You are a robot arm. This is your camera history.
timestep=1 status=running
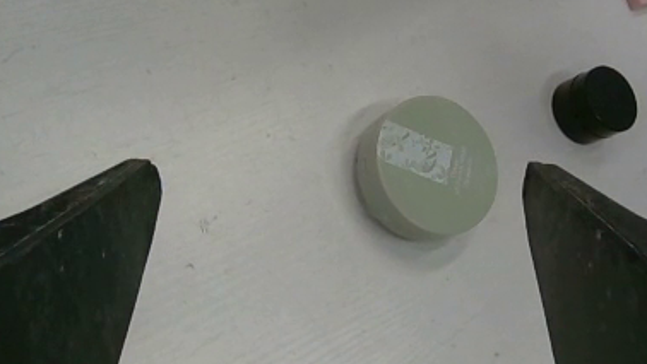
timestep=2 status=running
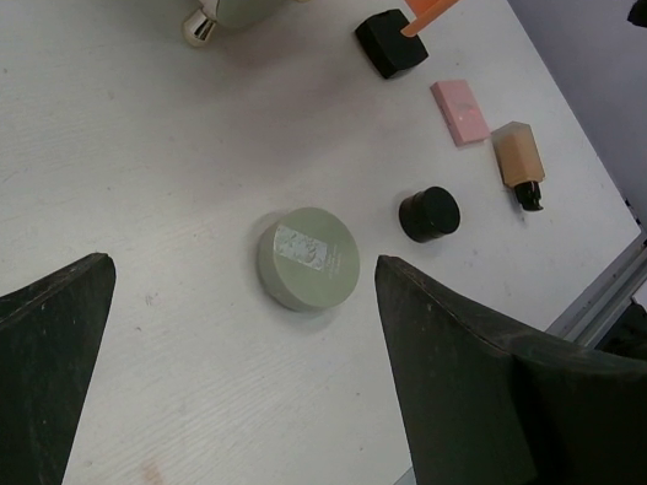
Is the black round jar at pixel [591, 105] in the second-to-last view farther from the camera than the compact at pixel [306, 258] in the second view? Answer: Yep
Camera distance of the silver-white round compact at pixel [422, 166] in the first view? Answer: 351 mm
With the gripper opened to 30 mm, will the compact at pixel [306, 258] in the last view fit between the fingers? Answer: Nope
